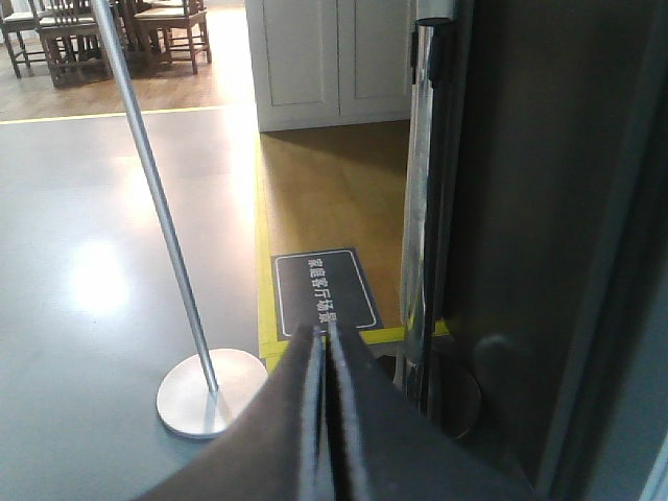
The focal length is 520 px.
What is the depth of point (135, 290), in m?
1.741
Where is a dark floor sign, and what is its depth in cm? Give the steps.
Location: (320, 286)
Edge pixels: (276, 297), (369, 287)
Size in pixels = sqrt((369 - 276)^2 + (297 - 287)^2) = 94 px
Actual size: about 30.1 cm
Distance = focal length * actual size / size in pixels = 520 * 30.1 / 94 = 166.5 cm
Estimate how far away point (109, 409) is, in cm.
130.5
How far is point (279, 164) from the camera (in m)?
2.622
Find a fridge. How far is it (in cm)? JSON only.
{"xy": [537, 208], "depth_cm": 83.8}
